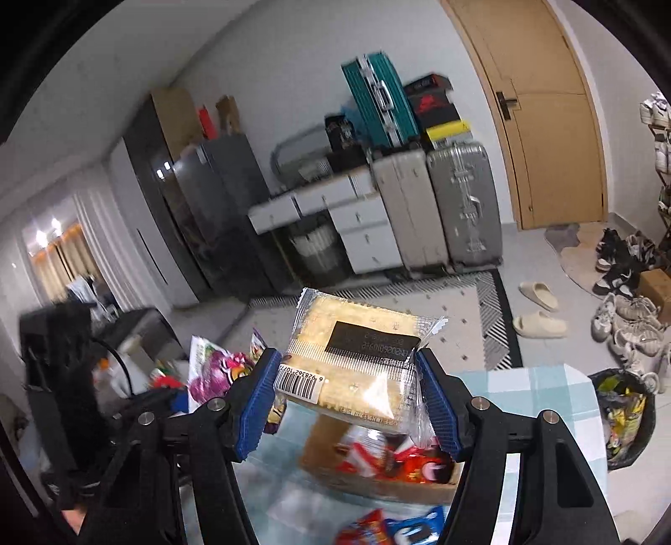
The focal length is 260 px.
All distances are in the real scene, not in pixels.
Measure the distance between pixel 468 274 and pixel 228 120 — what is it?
2.673 m

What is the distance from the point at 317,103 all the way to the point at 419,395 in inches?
94.56

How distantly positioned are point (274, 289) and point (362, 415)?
247.2cm

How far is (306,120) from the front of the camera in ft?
6.326

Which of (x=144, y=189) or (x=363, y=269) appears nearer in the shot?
(x=363, y=269)

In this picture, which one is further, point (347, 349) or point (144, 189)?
point (144, 189)

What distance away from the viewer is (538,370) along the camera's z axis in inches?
15.25

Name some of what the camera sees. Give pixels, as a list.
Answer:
- clear-wrapped cracker pack (357, 360)
- purple bag (218, 369)

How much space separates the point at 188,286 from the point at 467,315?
336.1 centimetres

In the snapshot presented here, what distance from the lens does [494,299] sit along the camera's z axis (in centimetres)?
128.9

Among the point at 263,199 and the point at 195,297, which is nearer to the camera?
the point at 263,199

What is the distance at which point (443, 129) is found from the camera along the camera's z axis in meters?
1.303

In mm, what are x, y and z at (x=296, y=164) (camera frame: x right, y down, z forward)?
(-473, -1168, 2163)

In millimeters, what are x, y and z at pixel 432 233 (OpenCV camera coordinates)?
(555, -371, 1589)

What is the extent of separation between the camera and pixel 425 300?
1.539 m

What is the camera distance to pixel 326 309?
13.7 centimetres

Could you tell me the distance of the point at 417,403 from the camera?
0.346 ft

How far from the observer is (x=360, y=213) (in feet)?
5.662
